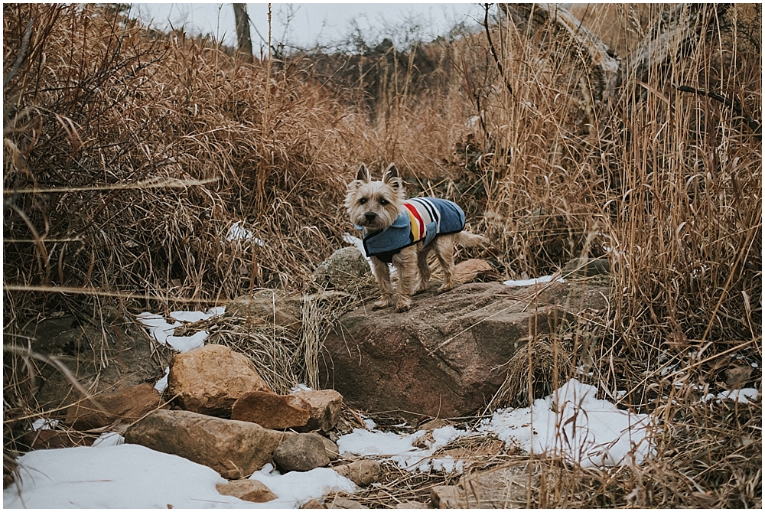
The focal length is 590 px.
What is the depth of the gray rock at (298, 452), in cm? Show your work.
Endpoints: (273, 458), (329, 458)
Real size ≈ 23.8 cm
Size in the image = 329 - 273 = 56 px
Depth = focal length × real size / size in the image = 590 × 23.8 / 56 = 250.8 cm
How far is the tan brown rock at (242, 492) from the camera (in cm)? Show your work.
Endpoints: (215, 487), (277, 496)
Real size ≈ 22.8 cm
Size in the image = √((277 - 215)² + (496 - 487)²) = 63 px
Depth = focal length × real size / size in the image = 590 × 22.8 / 63 = 213.5 cm
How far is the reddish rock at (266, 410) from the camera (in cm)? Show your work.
Endpoints: (232, 405), (310, 415)
Real size ≈ 36.8 cm
Size in the image = √((310 - 232)² + (415 - 405)²) = 79 px
Depth = focal length × real size / size in the image = 590 × 36.8 / 79 = 274.8 cm
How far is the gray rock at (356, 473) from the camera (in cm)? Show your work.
Endpoints: (339, 474), (378, 463)
Real size ≈ 17.3 cm
Size in the image = √((378 - 339)² + (474 - 463)²) = 41 px
Depth = focal length × real size / size in the image = 590 × 17.3 / 41 = 249.0 cm
